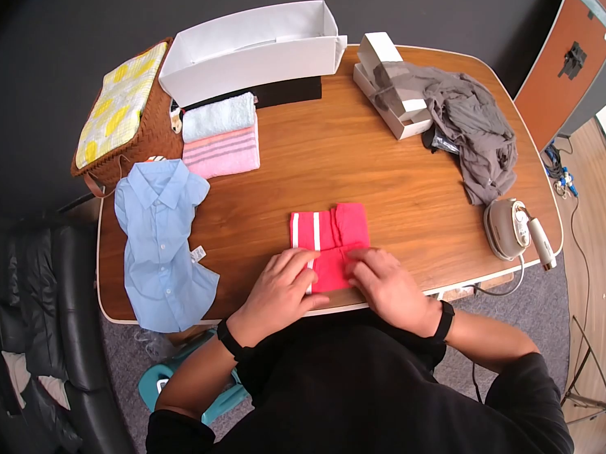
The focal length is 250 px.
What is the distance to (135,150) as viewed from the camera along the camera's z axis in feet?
1.330

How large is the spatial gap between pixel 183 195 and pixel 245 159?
0.491 feet

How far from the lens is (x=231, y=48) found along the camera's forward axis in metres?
0.535

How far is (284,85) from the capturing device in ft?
1.652

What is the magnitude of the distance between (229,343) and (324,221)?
284 mm

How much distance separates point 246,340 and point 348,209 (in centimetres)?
29.4

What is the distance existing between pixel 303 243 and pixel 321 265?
60 mm

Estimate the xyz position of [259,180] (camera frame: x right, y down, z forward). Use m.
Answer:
(-0.093, -0.098, 0.524)

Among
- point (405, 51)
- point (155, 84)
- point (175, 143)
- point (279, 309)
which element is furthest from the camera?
point (405, 51)

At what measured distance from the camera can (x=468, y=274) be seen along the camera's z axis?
1.423 ft

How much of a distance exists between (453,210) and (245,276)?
1.502ft

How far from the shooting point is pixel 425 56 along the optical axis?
23.72 inches

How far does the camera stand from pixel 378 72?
1.530 ft

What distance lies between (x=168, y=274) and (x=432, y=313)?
0.514 metres

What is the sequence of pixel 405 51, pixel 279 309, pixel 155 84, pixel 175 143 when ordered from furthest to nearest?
pixel 405 51 > pixel 175 143 > pixel 155 84 > pixel 279 309

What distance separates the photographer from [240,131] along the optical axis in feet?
1.745

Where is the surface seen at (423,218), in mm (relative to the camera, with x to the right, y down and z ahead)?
(247, -20, 473)

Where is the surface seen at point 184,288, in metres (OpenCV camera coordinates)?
(-0.246, 0.124, 0.463)

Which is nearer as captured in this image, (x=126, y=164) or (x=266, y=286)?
(x=266, y=286)

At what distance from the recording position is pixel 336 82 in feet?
1.884

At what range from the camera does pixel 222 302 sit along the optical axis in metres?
0.462

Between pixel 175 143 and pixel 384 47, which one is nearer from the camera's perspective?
pixel 384 47
